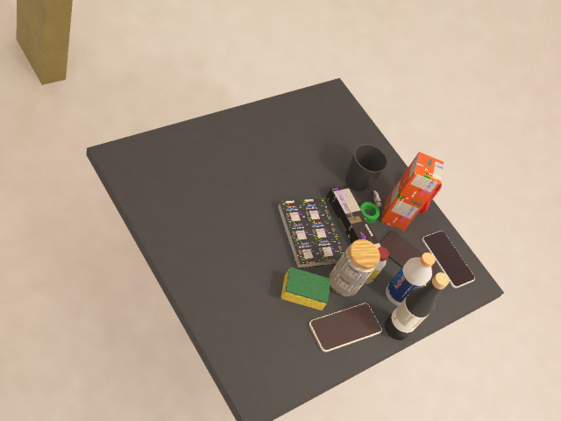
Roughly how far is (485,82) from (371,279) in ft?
6.346

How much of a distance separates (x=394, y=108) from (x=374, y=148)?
1.284 m

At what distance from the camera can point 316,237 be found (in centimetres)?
177.0

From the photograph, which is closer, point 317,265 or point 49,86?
point 317,265

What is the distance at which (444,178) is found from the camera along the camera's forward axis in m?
2.971

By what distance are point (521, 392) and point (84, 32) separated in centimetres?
203.5

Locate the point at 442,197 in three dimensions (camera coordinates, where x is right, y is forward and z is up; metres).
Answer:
(0.623, 2.908, 0.049)

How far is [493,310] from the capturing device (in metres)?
2.669

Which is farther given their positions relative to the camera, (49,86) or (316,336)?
(49,86)

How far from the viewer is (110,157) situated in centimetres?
175.7

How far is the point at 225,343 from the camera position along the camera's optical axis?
61.97 inches

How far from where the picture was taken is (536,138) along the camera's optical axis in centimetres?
327.2

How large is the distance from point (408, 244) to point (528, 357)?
1010 millimetres

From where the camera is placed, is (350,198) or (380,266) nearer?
(380,266)

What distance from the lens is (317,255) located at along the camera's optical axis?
1.742m

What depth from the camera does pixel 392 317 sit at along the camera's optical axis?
1.677 meters

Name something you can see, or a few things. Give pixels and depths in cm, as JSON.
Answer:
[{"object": "bottle", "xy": [415, 308], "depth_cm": 159.3}, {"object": "sponge", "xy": [306, 288], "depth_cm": 165.8}]

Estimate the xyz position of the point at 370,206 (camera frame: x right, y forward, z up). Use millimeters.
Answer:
(224, 1880, 10)
